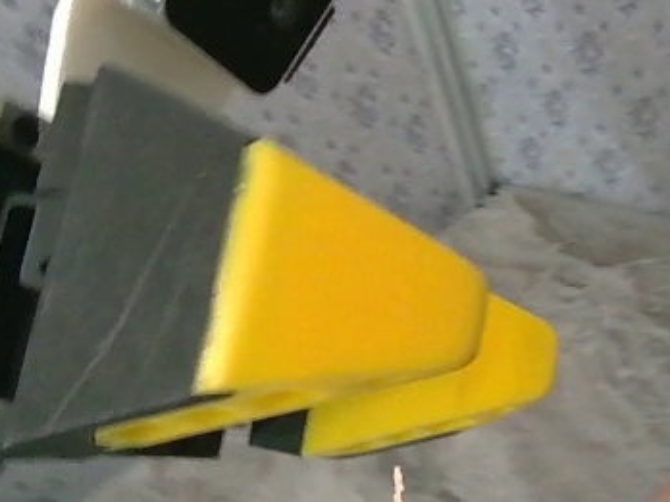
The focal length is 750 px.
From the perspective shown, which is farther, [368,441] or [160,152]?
[368,441]

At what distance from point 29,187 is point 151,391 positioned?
6.0cm

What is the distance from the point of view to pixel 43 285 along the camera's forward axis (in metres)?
0.12

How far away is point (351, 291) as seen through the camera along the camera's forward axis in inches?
4.05

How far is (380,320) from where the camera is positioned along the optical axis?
10.4 centimetres

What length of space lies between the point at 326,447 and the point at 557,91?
0.73 meters

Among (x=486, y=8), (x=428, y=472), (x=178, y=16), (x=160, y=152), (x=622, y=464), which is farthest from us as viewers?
(x=486, y=8)

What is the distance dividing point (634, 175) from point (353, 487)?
0.45m

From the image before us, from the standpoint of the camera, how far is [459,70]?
0.92m

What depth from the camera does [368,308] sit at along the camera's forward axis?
10.3 cm

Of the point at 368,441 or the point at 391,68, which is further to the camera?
the point at 391,68

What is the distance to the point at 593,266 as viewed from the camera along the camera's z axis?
2.398 ft

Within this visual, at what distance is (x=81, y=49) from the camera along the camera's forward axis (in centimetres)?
16.4

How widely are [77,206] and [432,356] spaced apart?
0.189 feet

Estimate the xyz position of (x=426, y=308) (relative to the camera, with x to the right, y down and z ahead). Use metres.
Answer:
(0.013, 0.008, 0.106)

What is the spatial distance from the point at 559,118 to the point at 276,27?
0.72 metres

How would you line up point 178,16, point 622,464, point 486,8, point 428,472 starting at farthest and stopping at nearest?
point 486,8 → point 428,472 → point 622,464 → point 178,16

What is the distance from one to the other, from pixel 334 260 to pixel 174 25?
0.260 ft

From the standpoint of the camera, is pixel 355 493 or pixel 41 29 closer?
pixel 355 493

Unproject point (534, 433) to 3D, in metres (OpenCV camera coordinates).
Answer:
(0.158, 0.144, 0.576)

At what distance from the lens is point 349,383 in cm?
10.6

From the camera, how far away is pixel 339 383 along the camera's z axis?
105 mm

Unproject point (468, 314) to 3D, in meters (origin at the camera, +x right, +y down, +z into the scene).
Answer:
(0.020, 0.009, 0.108)
